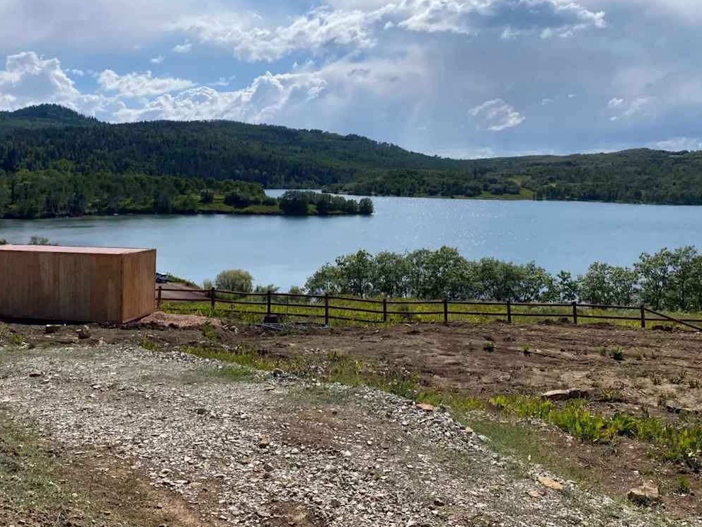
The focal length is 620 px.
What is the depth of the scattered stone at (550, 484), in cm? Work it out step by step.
Endpoints: (536, 477), (563, 489)
Actual size ≈ 36.7 cm
Size in pixels = √((563 − 536)² + (489 − 477)²) = 30 px
Depth = focal length × actual size ÷ size in pixels = 620 × 36.7 ÷ 30 = 758.5 cm
